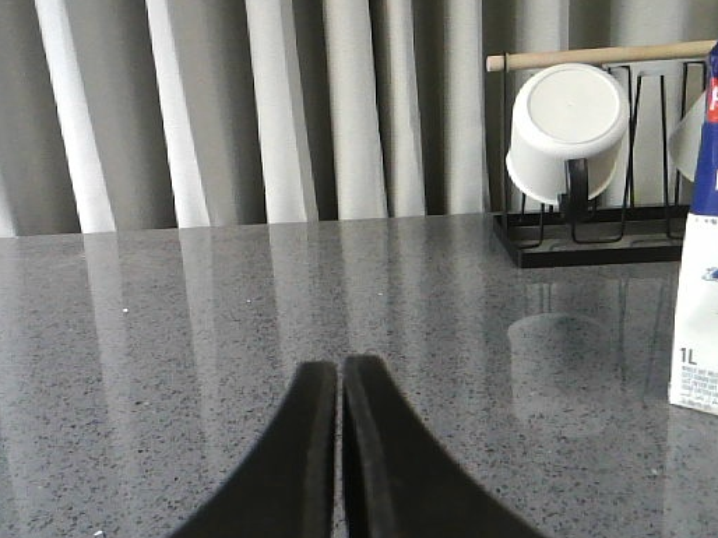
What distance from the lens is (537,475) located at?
1.092 feet

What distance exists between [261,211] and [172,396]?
1.451 ft

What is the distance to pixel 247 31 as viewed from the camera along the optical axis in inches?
30.67

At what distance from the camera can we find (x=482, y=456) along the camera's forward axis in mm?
349

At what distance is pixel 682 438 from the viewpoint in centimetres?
35.2

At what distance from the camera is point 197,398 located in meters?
0.42

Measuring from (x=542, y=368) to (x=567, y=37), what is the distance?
1.466 ft

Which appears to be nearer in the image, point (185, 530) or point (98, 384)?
point (185, 530)

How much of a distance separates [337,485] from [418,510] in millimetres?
254

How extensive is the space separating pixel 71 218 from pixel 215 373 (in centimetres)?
50.6

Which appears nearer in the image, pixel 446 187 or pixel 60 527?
pixel 60 527

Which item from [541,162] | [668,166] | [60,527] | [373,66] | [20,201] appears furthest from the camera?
[20,201]

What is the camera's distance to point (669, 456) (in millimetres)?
340

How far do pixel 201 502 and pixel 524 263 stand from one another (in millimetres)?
371

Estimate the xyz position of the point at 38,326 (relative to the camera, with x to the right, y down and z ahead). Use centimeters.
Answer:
(-25.5, 4.5, 55.0)

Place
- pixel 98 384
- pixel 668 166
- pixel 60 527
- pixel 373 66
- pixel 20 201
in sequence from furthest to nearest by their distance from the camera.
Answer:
1. pixel 20 201
2. pixel 373 66
3. pixel 668 166
4. pixel 98 384
5. pixel 60 527

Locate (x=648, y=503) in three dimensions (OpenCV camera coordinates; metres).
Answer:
(0.127, 0.102, 0.309)

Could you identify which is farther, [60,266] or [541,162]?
[60,266]

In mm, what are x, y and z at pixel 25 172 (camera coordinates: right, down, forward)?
(-402, -117, 824)

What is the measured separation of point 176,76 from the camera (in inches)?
29.11

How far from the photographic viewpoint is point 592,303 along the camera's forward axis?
0.52m

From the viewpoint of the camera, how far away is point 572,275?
1.893 feet

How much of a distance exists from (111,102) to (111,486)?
54.9cm
